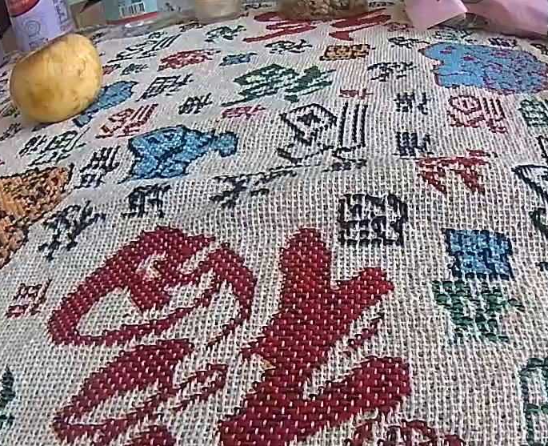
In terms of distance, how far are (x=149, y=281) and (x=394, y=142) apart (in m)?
0.13

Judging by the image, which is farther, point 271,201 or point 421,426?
point 271,201

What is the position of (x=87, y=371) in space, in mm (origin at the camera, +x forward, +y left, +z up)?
(142, 59, -42)

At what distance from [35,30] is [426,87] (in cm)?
40.3

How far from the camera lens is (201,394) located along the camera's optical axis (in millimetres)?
129

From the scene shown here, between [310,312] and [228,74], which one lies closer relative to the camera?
[310,312]

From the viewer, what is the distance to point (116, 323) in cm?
15.4

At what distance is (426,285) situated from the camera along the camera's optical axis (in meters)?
0.15

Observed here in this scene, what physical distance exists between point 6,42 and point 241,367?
580 millimetres

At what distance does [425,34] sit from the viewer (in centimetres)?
35.5

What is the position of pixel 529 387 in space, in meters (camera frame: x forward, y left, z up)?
(0.114, -0.069, -0.042)

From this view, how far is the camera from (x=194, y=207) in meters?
0.19

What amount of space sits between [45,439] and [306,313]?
0.09m

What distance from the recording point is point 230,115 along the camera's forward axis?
25.3 centimetres

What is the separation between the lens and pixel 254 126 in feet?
0.79

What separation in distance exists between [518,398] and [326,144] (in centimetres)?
14.5

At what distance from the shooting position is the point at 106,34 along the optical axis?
49.2 cm

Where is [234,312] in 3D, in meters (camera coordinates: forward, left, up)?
(0.150, 0.012, -0.027)

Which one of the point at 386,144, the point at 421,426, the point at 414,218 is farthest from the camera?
the point at 386,144

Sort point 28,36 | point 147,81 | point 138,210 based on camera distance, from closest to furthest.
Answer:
point 138,210 → point 147,81 → point 28,36

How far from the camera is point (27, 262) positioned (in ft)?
0.63

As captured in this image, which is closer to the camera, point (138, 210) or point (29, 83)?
point (138, 210)

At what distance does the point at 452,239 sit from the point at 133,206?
124 mm
